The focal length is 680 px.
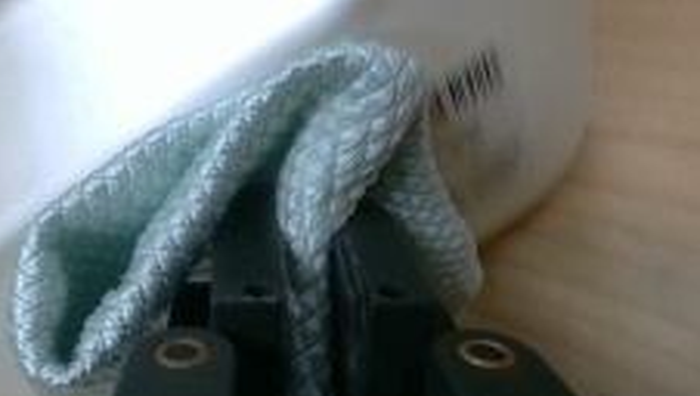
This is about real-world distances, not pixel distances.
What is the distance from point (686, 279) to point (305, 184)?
90 mm

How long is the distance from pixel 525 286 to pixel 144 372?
0.347ft

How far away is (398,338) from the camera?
7.6 cm

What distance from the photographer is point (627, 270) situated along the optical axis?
14.9 centimetres

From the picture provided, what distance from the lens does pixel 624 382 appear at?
0.14m

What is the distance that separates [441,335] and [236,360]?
0.02 m

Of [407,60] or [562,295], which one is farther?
[562,295]

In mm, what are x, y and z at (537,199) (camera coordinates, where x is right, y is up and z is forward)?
(41, 0, 162)

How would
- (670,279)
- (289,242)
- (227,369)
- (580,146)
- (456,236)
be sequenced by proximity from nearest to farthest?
(227,369) < (289,242) < (456,236) < (670,279) < (580,146)

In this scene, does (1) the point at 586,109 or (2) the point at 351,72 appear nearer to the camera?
(2) the point at 351,72

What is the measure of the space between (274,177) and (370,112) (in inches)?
0.69

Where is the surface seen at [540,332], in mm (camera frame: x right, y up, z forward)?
(38, -28, 148)

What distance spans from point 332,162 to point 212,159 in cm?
1.7

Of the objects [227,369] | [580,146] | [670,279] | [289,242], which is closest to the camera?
[227,369]

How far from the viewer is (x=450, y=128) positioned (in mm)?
121

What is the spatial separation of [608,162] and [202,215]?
0.350ft

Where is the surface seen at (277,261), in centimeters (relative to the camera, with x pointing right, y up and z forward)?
(-0.9, -0.8, 8.3)

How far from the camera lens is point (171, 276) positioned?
9.2 cm

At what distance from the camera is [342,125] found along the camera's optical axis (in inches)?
3.74

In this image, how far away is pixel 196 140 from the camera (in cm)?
9.5

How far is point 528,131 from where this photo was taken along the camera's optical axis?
13.6 centimetres

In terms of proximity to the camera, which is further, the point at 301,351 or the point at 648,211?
the point at 648,211

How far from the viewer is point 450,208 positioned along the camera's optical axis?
113 millimetres
